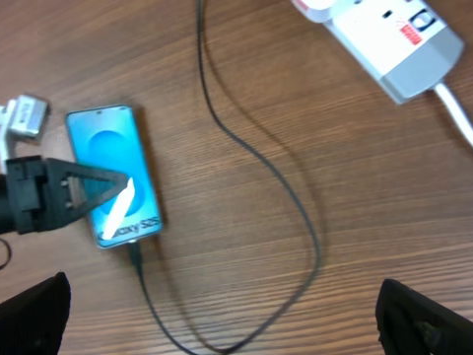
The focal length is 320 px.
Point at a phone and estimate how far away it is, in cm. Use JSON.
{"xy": [102, 129], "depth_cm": 33.3}
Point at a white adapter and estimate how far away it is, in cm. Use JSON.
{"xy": [398, 38], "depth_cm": 27.4}
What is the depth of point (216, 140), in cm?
34.5
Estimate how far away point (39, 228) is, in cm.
28.8
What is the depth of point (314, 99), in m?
0.32
